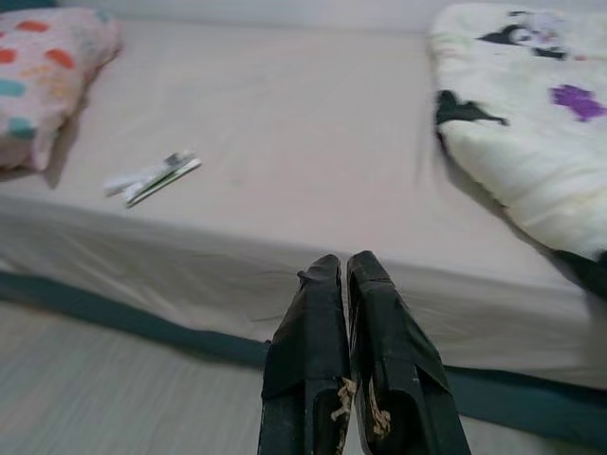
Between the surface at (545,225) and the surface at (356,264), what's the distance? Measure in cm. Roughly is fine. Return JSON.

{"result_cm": 45}

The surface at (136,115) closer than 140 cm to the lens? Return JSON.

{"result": true}

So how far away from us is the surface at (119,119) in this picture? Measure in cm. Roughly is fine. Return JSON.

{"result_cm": 79}

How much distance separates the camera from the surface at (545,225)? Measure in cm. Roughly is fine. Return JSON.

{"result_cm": 45}

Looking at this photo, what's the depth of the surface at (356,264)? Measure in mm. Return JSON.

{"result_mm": 96}

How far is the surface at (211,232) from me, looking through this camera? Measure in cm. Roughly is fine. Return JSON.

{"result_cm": 55}

